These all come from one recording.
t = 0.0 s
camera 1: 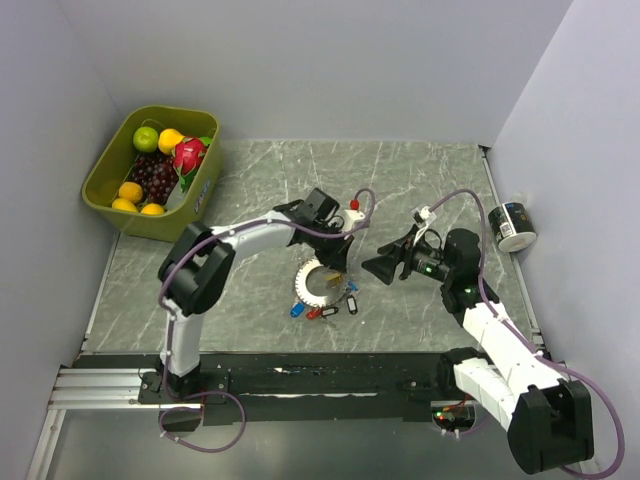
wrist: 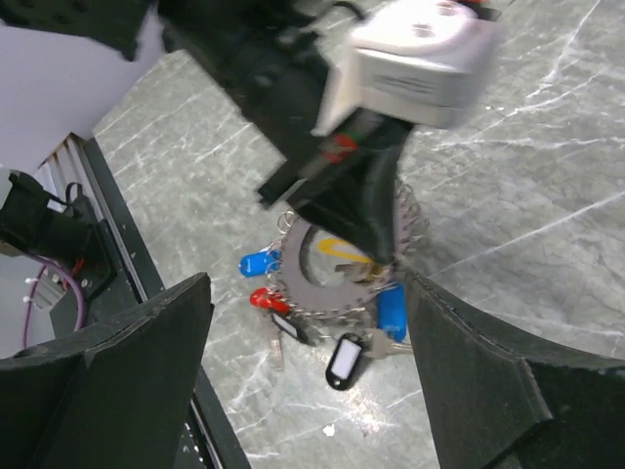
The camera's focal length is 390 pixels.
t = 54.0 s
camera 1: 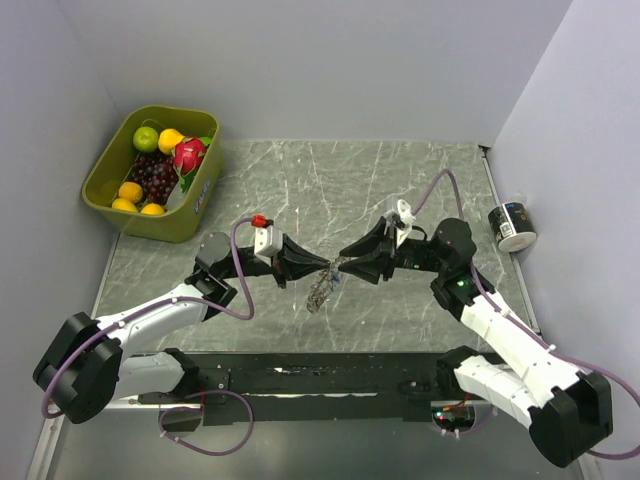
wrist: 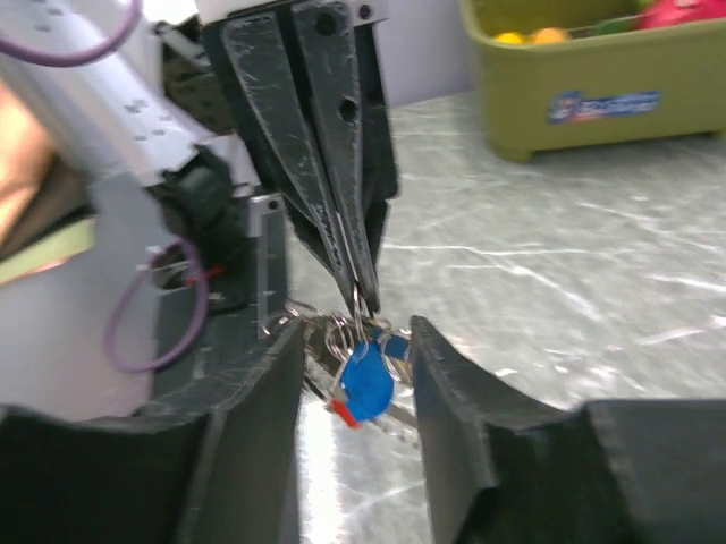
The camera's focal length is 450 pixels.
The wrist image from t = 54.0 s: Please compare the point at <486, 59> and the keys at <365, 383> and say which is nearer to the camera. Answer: The keys at <365, 383>
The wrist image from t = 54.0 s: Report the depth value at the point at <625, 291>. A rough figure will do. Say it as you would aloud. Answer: Forty-five centimetres
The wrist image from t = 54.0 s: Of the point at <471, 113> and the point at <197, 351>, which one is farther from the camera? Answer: The point at <471, 113>
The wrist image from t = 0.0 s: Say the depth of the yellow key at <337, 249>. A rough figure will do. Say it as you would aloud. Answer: Thirty-five centimetres
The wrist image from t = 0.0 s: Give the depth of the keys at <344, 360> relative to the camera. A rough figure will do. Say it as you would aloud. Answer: Thirty-one centimetres
